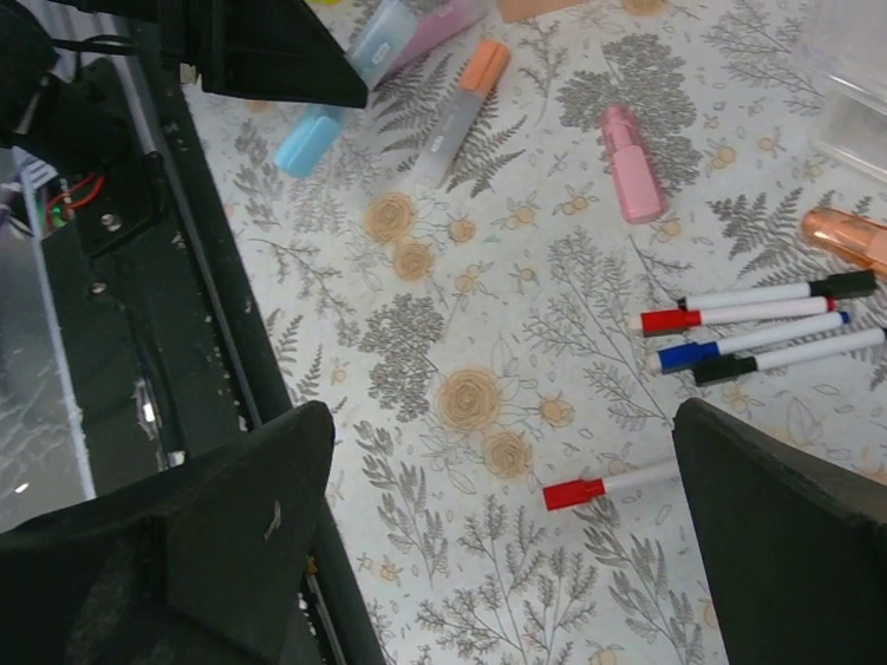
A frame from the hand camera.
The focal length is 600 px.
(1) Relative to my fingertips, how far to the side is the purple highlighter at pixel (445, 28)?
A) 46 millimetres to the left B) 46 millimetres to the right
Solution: A) 46 millimetres to the left
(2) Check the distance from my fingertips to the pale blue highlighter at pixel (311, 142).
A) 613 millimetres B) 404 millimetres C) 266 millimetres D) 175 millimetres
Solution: C) 266 millimetres
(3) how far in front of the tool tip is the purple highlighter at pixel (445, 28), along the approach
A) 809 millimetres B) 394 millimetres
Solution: B) 394 millimetres
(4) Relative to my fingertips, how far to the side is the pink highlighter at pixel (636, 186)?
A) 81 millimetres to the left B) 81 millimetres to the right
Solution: B) 81 millimetres to the right
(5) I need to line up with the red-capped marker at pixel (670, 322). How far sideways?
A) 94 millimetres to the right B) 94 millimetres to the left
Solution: A) 94 millimetres to the right
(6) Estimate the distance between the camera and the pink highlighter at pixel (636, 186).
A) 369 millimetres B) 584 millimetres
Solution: A) 369 millimetres
